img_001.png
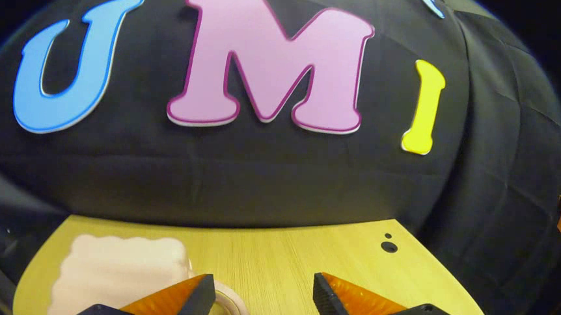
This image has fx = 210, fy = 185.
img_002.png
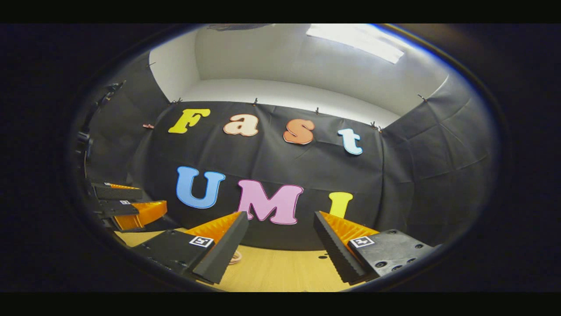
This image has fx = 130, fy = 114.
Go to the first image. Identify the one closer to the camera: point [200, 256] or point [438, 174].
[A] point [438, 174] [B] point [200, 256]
B
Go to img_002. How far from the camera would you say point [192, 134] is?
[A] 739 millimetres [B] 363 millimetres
A
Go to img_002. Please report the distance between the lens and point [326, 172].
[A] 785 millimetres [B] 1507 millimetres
A
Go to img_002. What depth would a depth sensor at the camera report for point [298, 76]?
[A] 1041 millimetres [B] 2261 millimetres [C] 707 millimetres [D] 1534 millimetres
D
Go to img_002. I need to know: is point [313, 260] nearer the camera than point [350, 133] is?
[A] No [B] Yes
B
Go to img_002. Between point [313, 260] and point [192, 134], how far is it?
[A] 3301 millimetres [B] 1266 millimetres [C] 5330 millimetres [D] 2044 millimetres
B
